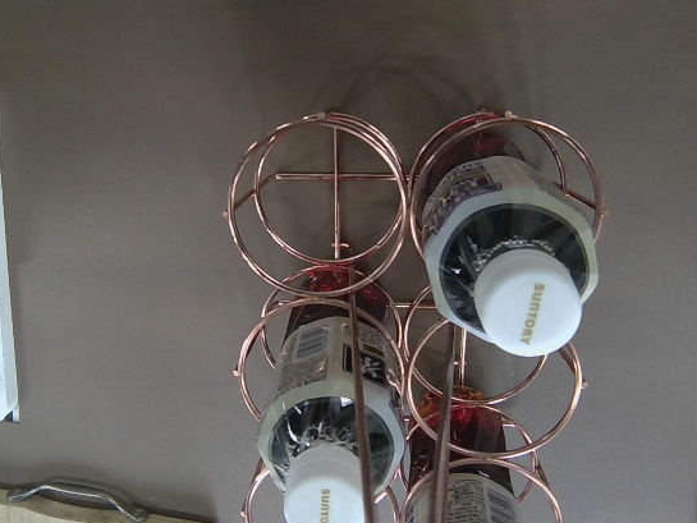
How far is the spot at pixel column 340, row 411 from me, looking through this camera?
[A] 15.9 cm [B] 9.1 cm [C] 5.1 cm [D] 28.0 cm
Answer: [D] 28.0 cm
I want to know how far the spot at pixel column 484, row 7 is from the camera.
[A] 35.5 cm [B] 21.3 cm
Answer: [A] 35.5 cm
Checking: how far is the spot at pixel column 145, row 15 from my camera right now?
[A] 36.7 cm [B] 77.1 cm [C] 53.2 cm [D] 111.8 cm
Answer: [A] 36.7 cm
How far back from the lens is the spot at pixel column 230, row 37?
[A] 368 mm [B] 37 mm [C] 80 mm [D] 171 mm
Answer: [A] 368 mm
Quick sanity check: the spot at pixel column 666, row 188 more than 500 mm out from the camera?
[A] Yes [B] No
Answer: [B] No
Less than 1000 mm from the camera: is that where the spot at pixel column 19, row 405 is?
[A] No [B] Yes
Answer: [B] Yes
